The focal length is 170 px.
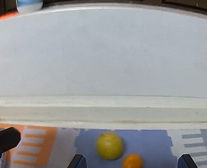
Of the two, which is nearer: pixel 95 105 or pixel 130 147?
pixel 130 147

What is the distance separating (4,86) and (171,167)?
0.413m

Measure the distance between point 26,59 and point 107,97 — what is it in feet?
0.655

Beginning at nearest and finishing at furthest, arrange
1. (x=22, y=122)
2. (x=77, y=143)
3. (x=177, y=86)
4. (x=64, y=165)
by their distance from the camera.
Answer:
(x=64, y=165) → (x=77, y=143) → (x=177, y=86) → (x=22, y=122)

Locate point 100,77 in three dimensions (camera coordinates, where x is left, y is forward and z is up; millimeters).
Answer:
(6, 359, 15)

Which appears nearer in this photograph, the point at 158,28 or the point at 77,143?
the point at 158,28

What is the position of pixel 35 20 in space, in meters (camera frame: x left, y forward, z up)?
(0.137, 0.311, 0.128)

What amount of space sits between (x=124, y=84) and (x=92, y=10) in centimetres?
16.5

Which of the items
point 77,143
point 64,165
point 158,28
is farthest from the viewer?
point 77,143

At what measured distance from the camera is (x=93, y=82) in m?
0.366

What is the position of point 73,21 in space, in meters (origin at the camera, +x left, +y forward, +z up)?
(0.060, 0.311, 0.118)

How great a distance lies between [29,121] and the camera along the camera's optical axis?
0.393m

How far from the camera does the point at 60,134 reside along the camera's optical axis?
0.351 m

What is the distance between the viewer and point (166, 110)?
1.207ft

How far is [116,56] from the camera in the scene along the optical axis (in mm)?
338

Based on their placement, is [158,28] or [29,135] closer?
[158,28]

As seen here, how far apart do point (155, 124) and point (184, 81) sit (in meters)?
0.120

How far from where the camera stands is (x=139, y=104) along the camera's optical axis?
372 mm

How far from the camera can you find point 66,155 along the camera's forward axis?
0.991 feet

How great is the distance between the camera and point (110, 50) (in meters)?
0.333

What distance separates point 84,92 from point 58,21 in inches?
6.34

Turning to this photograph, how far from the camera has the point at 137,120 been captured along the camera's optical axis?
382 millimetres

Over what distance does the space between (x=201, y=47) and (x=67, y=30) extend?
10.58 inches
